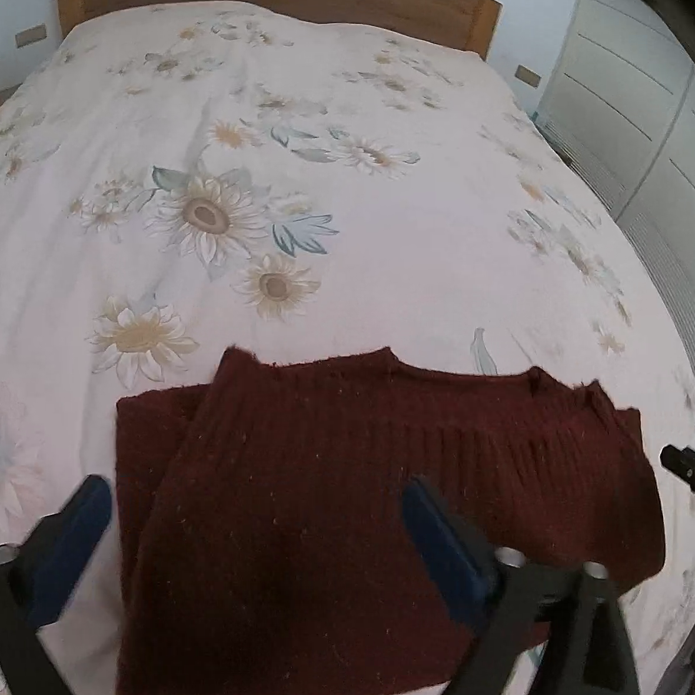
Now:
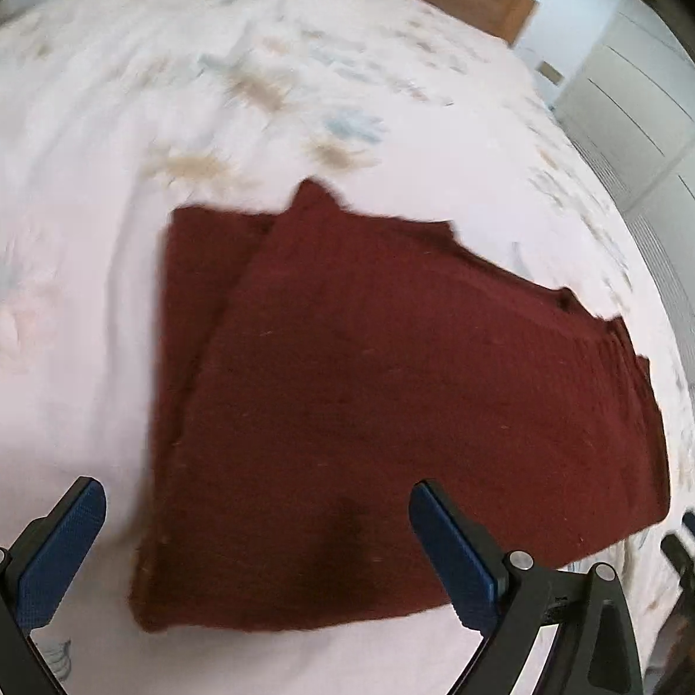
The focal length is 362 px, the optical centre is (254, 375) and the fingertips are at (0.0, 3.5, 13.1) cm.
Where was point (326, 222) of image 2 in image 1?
[248, 393]
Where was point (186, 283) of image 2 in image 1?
[129, 483]
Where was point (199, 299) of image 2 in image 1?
[139, 500]
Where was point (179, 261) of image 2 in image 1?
[122, 460]
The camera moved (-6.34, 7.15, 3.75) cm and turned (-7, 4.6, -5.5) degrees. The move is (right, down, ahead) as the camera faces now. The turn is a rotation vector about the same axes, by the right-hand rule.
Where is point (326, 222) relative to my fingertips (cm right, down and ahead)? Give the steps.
In image 1: (248, 393)
Lens distortion: too large to triangulate
Depth by eye ≈ 20.3 cm
Right of the camera ≈ 4.4 cm
Down from the camera ≈ -9.3 cm
Offset = (right, down, depth) - fingertips = (4.4, -9.3, 20.3) - (0.0, 3.5, 13.1) = (4.4, -12.8, 7.2) cm
Between the fingers? no
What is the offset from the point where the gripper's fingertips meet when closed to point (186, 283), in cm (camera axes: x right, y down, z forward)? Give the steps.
In image 1: (129, 483)
Lens distortion: too large to triangulate
Depth by eye ≈ 18.0 cm
Right of the camera ≈ -3.5 cm
Down from the camera ≈ -4.8 cm
Offset = (right, down, depth) - fingertips = (-3.5, -4.8, 18.0) - (0.0, 3.5, 13.1) = (-3.5, -8.3, 4.9) cm
Between the fingers? no
